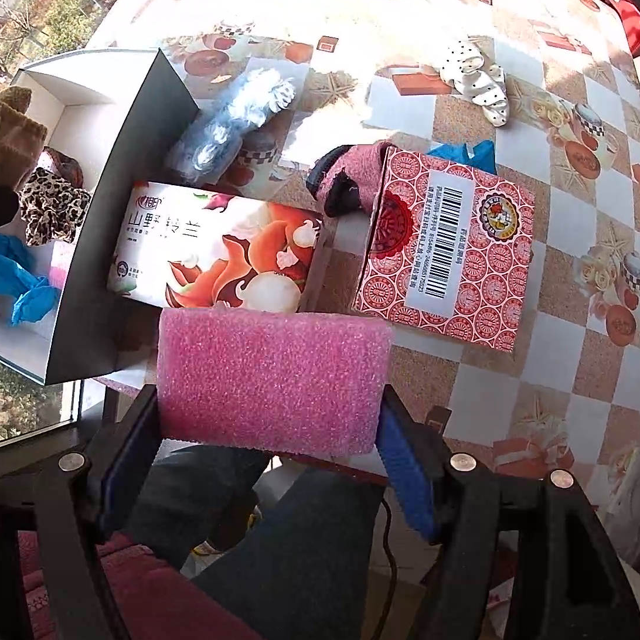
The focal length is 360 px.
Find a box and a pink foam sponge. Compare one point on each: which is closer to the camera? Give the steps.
Box: at (448, 256), depth ≈ 13.7 cm
Pink foam sponge: at (292, 383), depth ≈ 10.1 cm
Comparison: 10.1 < 13.7
Answer: pink foam sponge
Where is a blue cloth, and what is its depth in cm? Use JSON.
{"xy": [2, 258], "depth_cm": 30.2}
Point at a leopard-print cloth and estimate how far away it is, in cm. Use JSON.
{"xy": [54, 208], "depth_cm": 27.9}
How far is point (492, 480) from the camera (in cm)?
6.4
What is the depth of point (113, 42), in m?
0.365
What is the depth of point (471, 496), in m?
0.061
